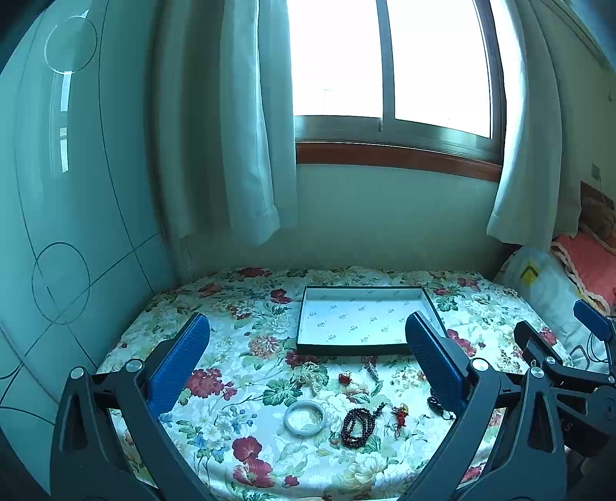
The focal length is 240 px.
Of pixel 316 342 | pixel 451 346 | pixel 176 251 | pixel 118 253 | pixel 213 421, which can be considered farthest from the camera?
pixel 176 251

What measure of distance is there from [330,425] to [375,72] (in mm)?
1045

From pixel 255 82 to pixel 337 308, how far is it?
2.006 ft

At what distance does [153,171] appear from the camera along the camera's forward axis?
0.68 m

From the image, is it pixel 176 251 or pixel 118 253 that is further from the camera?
pixel 176 251

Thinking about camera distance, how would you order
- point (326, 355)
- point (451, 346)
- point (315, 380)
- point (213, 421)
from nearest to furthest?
point (451, 346) → point (213, 421) → point (315, 380) → point (326, 355)

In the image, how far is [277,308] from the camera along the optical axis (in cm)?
59.9

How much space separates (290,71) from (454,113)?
0.67 metres

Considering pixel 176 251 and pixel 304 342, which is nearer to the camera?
pixel 304 342

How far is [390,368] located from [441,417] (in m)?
0.15

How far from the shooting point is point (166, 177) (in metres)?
0.61

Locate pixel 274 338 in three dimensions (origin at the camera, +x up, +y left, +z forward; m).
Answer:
(-0.200, 0.074, 0.501)

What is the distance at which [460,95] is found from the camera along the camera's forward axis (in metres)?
0.67

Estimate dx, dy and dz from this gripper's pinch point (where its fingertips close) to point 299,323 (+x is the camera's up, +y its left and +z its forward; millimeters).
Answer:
(-128, 18, 372)

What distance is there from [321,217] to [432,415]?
664 millimetres

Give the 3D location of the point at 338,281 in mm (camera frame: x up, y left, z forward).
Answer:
(-98, -93, 721)

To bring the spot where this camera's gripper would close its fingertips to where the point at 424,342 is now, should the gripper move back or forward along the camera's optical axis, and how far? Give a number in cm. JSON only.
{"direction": "back", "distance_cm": 3.7}

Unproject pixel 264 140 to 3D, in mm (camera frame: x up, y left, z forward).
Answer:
(286, 114, 574)

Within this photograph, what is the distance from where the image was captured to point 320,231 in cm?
81.9

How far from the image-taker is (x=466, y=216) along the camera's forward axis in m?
0.76

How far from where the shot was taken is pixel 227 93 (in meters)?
0.46

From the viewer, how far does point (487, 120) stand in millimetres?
691

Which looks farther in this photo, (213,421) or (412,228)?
(412,228)

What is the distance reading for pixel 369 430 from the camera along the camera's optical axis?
0.29 m

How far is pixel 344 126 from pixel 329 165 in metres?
0.21

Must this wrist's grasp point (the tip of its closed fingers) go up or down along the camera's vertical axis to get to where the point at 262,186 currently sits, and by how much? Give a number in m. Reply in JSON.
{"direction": "up", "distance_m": 0.196}

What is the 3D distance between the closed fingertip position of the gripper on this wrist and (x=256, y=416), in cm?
32.6
